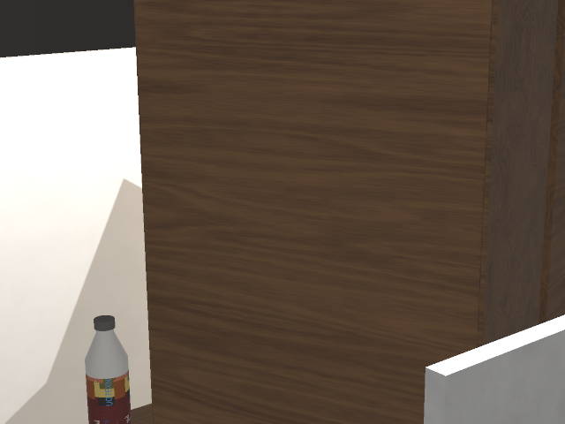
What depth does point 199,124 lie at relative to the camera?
1.129 meters

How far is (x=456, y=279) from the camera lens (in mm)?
1020

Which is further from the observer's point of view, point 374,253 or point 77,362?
point 77,362

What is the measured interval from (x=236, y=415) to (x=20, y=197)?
616 mm

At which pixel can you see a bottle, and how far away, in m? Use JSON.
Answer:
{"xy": [107, 376], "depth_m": 1.424}

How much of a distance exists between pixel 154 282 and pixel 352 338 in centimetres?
26.6

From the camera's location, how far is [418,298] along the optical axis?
1.046m

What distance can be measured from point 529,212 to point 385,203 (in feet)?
0.642

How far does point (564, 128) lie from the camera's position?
1188 mm

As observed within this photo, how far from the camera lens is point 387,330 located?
107.2cm

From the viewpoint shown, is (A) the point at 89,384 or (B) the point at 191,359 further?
(A) the point at 89,384

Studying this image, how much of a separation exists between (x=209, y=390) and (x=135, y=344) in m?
0.630

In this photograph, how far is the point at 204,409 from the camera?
1221mm

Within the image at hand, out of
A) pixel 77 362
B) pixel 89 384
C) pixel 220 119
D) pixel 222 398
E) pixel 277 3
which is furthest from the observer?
pixel 77 362

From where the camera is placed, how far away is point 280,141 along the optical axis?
1083mm

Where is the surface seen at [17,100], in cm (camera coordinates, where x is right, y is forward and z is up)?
(-41.8, 158.1, 17.6)

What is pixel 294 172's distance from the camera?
1.084m

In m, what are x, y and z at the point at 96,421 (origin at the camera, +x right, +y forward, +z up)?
(-0.268, 1.445, -0.302)
